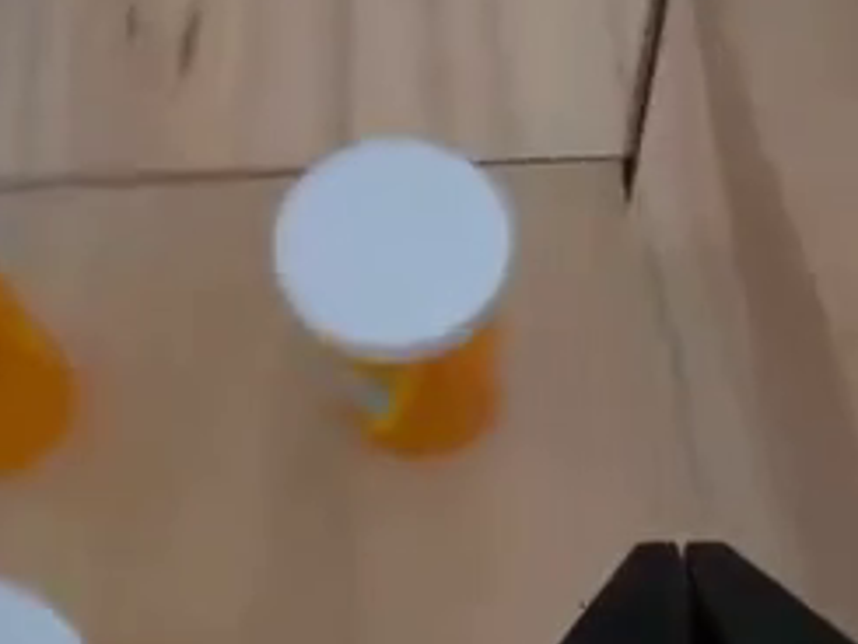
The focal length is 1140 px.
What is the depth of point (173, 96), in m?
0.353
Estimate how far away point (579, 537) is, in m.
0.260
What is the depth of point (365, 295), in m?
0.207
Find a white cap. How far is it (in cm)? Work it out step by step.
Pixel: (393, 229)
Endpoints: (282, 213), (501, 286)
Size in pixels = √((501 - 282)² + (286 - 213)²) = 231 px
Actual size ≈ 4.3 cm
Depth = focal length · actual size / size in pixels = 1140 · 4.3 / 231 = 21.2 cm
